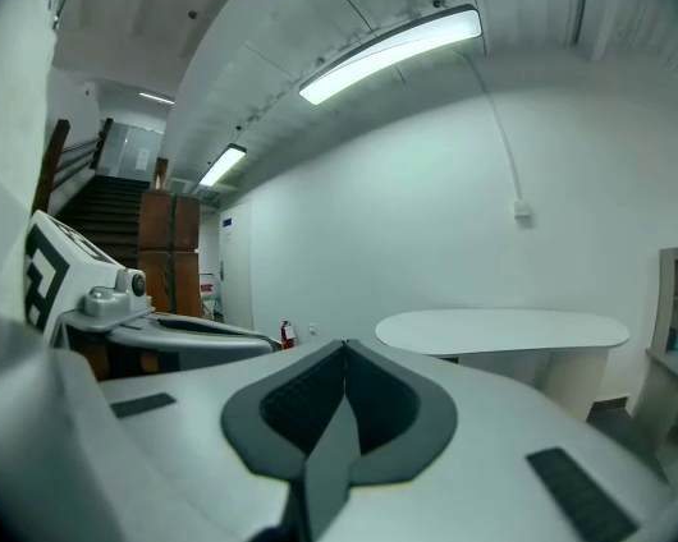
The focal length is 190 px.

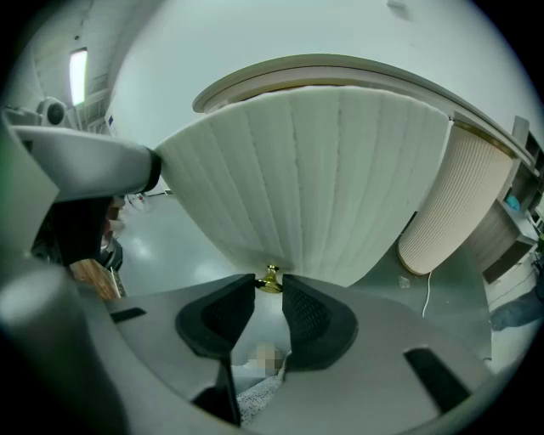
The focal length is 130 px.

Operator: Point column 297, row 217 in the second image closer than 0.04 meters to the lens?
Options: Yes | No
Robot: No
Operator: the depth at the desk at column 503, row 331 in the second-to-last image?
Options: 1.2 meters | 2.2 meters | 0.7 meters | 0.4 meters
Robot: 0.7 meters
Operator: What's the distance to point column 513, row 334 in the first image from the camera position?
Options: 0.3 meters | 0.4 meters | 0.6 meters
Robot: 0.6 meters
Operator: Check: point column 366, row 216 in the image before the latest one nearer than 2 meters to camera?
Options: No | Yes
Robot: Yes
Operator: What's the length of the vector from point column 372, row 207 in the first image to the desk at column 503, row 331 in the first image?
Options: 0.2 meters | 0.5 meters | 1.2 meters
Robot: 1.2 meters
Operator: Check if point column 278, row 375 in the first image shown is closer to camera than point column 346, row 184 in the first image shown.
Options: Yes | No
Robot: Yes
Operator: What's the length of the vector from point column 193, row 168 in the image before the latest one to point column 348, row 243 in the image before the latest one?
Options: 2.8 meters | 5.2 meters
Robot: 2.8 meters
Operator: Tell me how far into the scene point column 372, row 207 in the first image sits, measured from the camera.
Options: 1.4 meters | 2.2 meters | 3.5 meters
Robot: 1.4 meters
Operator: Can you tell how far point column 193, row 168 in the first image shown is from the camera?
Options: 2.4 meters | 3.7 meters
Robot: 2.4 meters
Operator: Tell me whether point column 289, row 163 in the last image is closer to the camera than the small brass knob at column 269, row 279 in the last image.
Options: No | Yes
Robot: Yes
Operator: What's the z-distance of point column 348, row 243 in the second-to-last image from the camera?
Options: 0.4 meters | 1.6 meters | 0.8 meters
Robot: 1.6 meters
